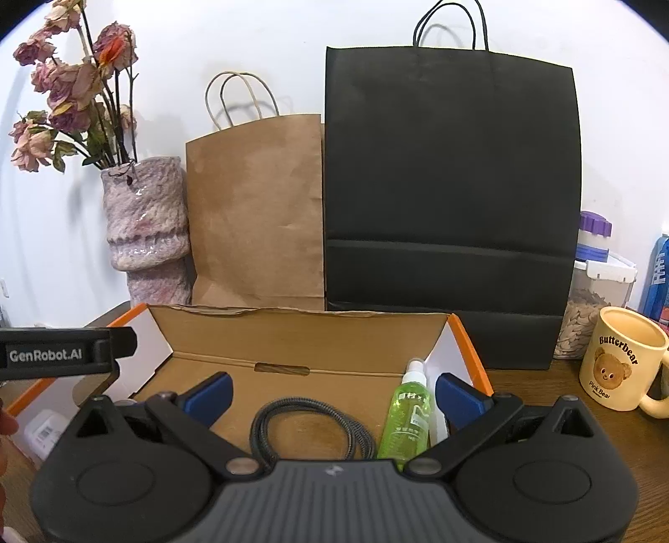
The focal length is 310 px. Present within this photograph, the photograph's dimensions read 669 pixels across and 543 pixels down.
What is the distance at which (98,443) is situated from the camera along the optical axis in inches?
2.02

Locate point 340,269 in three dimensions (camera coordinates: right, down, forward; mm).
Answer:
(5, -32, 301)

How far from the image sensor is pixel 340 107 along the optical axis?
0.247 m

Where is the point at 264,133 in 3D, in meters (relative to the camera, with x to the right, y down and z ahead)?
(-0.084, -0.197, 0.319)

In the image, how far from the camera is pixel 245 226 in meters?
0.353

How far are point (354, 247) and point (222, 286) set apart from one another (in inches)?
8.03

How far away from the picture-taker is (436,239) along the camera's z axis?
271 millimetres

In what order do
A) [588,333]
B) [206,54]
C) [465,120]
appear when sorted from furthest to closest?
[206,54] → [588,333] → [465,120]

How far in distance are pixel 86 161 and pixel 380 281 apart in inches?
17.30

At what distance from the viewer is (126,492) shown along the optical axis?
0.130ft

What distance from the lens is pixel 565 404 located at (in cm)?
7.1

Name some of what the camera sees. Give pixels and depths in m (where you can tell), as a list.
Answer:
- cardboard box (293, 330): 0.294 m
- green spray bottle (408, 418): 0.206 m
- coiled cable (312, 430)

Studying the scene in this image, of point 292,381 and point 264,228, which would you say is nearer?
point 292,381

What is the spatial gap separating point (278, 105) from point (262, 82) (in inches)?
1.84

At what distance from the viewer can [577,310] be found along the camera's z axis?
0.268 metres

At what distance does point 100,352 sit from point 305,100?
1.218 ft

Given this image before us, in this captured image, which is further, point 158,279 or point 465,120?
point 158,279

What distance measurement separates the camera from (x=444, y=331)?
26.4 cm
